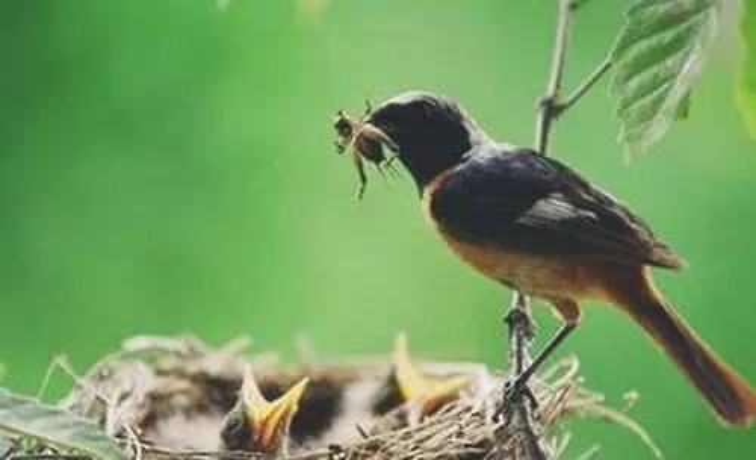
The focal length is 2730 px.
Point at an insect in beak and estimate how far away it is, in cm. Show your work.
Position in the image: (363, 146)
Opposite edges: (340, 111), (393, 176)
Apparent span = sqrt((393 - 340)^2 + (176 - 111)^2) = 84 px
Actual span: about 2.4 cm
Distance from the camera = focal length * actual span / apparent span = 2730 * 2.4 / 84 = 78.0 cm
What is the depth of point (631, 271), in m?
0.779
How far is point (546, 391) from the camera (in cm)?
95.4
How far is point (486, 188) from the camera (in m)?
0.783
